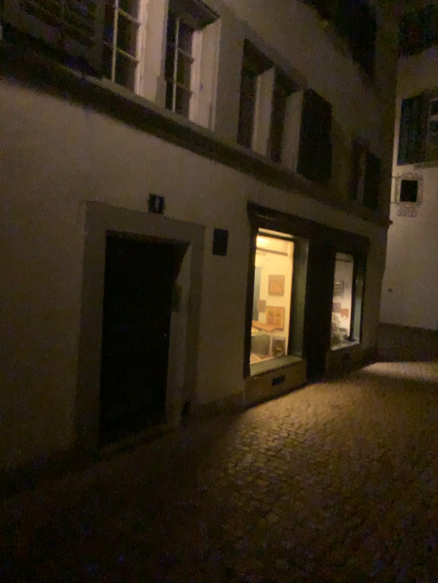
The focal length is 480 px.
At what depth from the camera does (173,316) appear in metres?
4.86

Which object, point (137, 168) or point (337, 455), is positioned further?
point (337, 455)

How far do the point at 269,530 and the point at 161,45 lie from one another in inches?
158

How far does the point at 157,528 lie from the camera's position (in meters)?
3.05

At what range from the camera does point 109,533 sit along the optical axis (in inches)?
116

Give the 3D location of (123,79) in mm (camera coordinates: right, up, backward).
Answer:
(-777, 1684, -3949)

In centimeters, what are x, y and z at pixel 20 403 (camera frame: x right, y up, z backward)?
(-133, -80, -326)

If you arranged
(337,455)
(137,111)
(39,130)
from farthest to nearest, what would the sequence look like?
(337,455), (137,111), (39,130)

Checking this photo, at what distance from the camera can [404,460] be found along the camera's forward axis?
4559 mm

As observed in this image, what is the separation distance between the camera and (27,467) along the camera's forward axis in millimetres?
3326

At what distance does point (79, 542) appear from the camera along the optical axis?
9.21 feet

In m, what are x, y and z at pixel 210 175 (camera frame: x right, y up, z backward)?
(-0.08, 1.11, -4.89)

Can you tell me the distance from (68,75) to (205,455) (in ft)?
10.6

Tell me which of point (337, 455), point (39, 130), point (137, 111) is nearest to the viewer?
point (39, 130)

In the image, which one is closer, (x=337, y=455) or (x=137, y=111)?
(x=137, y=111)

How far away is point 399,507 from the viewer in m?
3.61

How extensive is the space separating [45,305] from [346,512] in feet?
8.56

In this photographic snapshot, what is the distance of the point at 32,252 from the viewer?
3.26 m

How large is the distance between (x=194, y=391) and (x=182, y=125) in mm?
2641

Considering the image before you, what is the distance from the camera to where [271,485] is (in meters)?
3.81

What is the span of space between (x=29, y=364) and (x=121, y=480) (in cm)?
115

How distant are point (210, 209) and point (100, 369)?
6.34 ft

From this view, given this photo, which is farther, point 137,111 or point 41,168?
point 137,111
